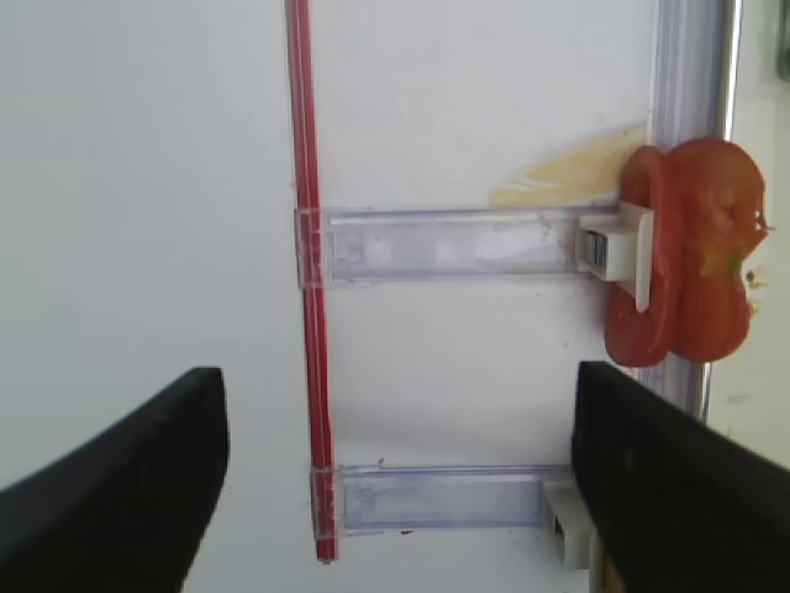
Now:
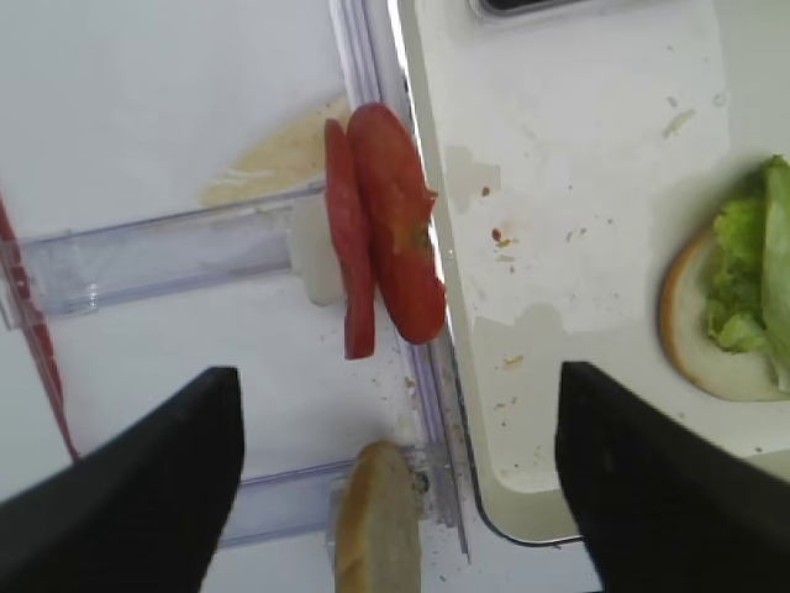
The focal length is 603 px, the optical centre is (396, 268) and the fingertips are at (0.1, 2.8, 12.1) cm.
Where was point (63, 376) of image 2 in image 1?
[327, 341]
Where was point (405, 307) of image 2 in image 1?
[697, 326]
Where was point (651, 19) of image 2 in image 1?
out of view
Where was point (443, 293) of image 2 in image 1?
[749, 317]
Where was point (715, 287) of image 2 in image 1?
out of view
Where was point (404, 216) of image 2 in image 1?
[725, 244]
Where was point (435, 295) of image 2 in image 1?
[742, 319]
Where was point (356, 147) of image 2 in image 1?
[679, 175]
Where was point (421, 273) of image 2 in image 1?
[732, 297]
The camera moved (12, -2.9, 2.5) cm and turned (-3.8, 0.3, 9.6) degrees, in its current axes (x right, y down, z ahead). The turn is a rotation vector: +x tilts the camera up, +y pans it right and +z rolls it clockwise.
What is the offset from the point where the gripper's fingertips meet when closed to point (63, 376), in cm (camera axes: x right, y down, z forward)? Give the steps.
Same point in image 1: (327, 341)
Lens distortion: small
With the camera's turn undone = (327, 341) rotated by (3.8, -0.3, -9.6) degrees = (334, 312)
Shift in x = 334 - 63 = 271 px
Pixels from centre = 334 - 396 = -62 px
Depth = (focal length * move right - pixels from centre * move ahead) / shift = (603 * 12 - (-62) * 2.5) / 271 = (7236 - (-155)) / 271 = 7391 / 271 = 27.3 cm
Right of the camera: about -14.9 cm
Down from the camera: about 4.8 cm
Offset = (right, down, depth) - fingertips = (-14.9, 4.8, 27.3) - (0.1, 2.8, 12.1) = (-15.0, 2.0, 15.2) cm
Between the fingers? no
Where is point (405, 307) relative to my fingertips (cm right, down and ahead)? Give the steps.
Same point in image 1: (697, 326)
Lens distortion: small
With the camera's turn undone = (697, 326) rotated by (3.8, -0.3, -9.6) degrees = (695, 235)
Shift in x = 695 - 405 = 290 px
Pixels from centre = 695 - 396 = 299 px
Depth = (focal length * move right - pixels from centre * move ahead) / shift = (603 * 12 - 299 * 2.5) / 290 = (7236 - 747.5) / 290 = 6488.5 / 290 = 22.4 cm
Right of the camera = (x - centre x) * depth / focal length = (405 - 396) * 22.4 / 603 = 0.3 cm
Down from the camera = (y - centre y) * depth / focal length = (307 - 268) * 22.4 / 603 = 1.4 cm
Offset = (right, down, depth) - fingertips = (0.3, 1.4, 22.4) - (0.1, 2.8, 12.1) = (0.2, -1.4, 10.3) cm
Between the fingers? no
